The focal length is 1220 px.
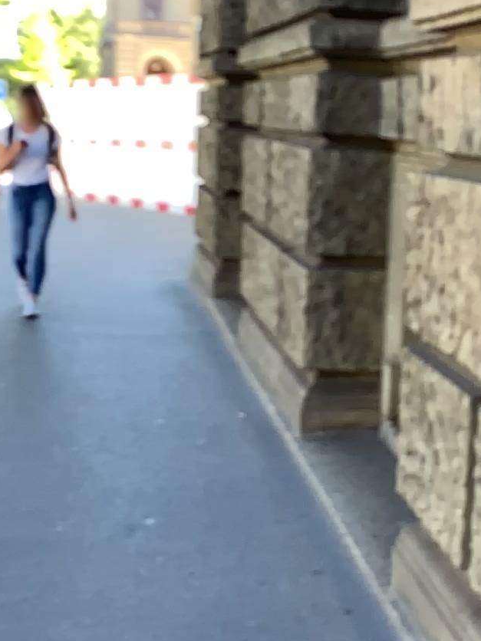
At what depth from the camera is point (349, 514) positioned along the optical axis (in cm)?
430

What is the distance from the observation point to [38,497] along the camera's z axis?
4.58 metres

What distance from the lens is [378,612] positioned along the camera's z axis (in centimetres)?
352

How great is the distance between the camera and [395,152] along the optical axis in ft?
15.5

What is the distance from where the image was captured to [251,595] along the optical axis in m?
3.67

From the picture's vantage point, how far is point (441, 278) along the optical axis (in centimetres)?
309

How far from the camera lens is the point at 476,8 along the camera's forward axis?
2.77 meters
